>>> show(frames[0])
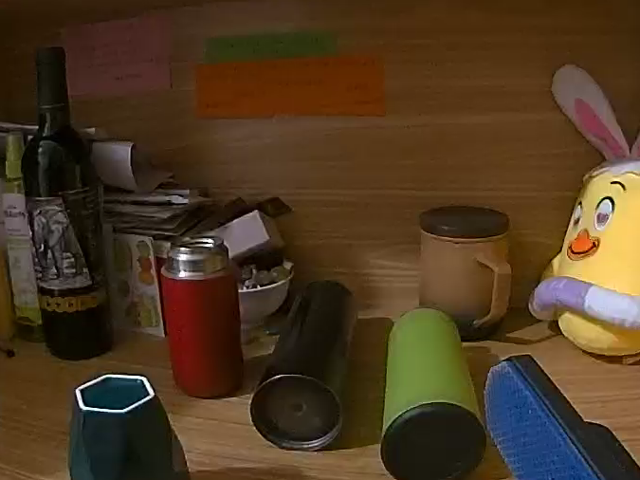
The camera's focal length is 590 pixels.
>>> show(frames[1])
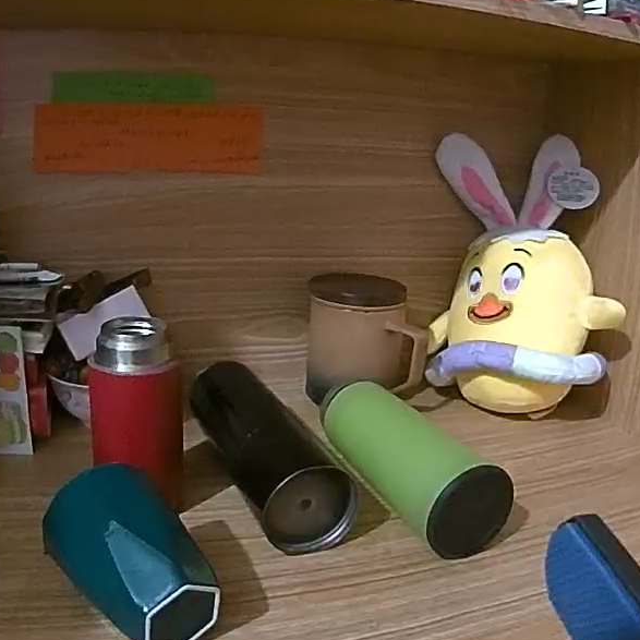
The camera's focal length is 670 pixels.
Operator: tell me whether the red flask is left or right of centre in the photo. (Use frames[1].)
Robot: Left.
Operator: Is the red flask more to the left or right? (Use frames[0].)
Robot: Left.
